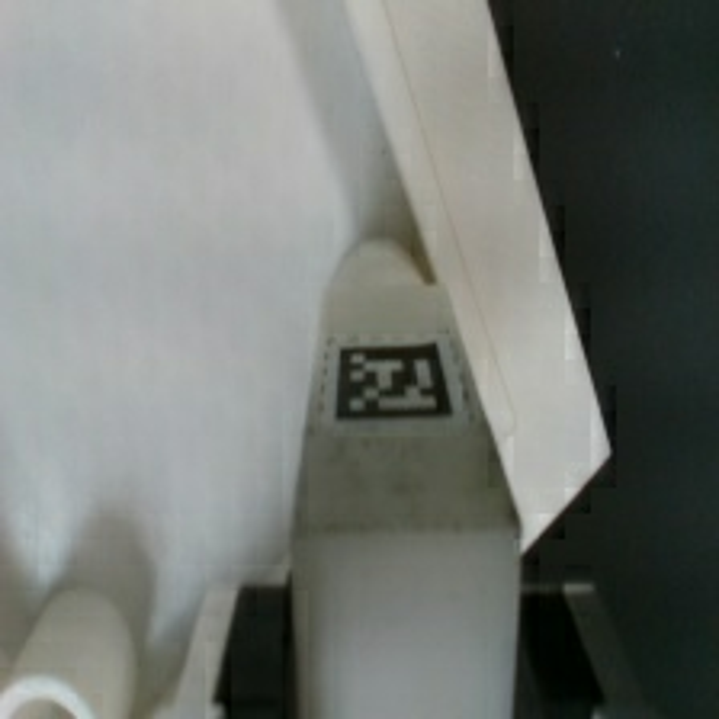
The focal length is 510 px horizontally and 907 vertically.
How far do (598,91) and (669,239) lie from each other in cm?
3.7

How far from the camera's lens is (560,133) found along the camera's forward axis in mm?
153

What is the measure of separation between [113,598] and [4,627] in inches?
1.41

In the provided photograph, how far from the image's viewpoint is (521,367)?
0.14 m

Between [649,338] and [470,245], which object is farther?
[649,338]

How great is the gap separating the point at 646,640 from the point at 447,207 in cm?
13.1

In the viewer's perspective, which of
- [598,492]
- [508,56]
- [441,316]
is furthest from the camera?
[598,492]

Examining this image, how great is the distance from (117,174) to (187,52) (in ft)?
0.09

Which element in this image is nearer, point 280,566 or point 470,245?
point 470,245

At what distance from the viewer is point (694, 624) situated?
188 millimetres

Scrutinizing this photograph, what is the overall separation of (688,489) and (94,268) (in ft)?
0.65

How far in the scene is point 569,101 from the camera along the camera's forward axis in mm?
151

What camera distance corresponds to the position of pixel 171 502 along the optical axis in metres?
0.16

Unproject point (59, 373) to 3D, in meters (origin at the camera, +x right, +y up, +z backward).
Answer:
(-0.091, -0.003, -0.151)

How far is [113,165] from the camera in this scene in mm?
142

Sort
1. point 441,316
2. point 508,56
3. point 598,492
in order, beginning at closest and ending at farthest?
point 441,316
point 508,56
point 598,492

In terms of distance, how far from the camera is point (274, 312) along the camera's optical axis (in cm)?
15.3

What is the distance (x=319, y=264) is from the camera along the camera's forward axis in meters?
0.15

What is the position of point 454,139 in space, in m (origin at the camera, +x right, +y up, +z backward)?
(0.022, 0.029, -0.123)

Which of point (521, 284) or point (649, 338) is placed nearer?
point (521, 284)

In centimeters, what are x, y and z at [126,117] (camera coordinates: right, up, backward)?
(-6.6, 3.7, -14.0)

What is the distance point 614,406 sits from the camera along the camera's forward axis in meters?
0.17

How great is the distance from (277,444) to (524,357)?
7.6 cm
